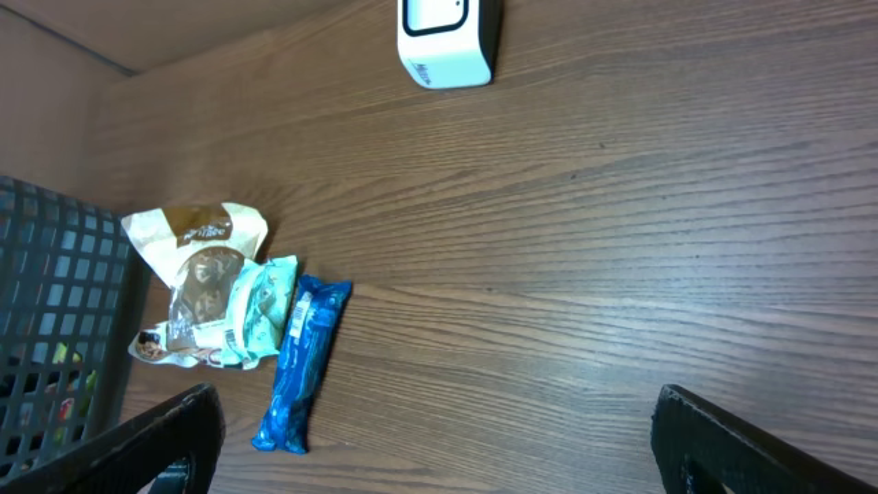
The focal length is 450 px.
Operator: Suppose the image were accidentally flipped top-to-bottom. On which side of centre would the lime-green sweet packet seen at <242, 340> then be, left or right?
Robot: left
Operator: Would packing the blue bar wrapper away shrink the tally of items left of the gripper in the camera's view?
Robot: yes
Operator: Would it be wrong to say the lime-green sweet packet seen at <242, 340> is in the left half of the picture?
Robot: no
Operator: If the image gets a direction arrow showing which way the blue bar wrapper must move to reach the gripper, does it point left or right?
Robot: right
